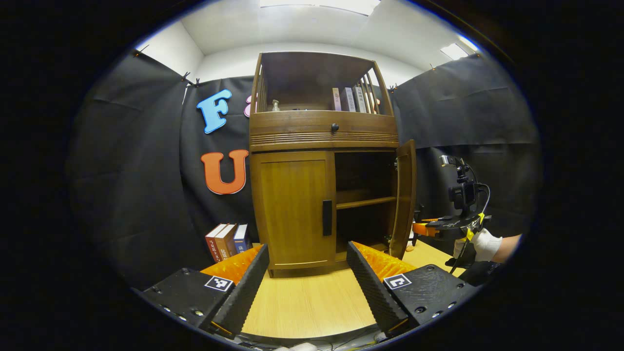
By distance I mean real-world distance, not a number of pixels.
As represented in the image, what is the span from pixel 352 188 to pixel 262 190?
533 mm

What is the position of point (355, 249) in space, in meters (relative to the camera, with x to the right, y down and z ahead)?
(0.042, 0.076, 0.126)

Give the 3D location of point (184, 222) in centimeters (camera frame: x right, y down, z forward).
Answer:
(-74.3, 30.2, 66.1)

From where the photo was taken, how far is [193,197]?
0.784 metres

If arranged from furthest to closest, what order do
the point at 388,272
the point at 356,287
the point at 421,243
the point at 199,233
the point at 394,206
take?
the point at 199,233 > the point at 421,243 > the point at 394,206 > the point at 356,287 > the point at 388,272

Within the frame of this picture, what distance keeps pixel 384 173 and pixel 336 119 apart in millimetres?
342

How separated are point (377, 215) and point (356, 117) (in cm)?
52.1

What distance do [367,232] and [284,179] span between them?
2.004 feet

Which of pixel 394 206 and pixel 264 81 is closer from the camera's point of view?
pixel 394 206

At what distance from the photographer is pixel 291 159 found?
46.6cm

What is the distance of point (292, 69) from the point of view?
60.4 cm

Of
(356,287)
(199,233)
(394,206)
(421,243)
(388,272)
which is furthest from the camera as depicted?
(199,233)

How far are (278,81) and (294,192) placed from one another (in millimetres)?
713

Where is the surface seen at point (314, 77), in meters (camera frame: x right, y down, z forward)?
(0.023, -0.615, 0.681)

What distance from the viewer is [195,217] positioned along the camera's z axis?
31.14 inches

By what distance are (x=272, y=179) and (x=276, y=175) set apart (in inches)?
0.80

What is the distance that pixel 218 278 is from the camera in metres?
0.067

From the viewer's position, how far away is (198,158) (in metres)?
0.786

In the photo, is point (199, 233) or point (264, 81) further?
point (199, 233)

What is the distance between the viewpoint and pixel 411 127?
101.4 cm

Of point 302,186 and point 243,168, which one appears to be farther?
point 243,168

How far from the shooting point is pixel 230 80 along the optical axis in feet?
2.608

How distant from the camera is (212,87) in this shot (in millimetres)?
768
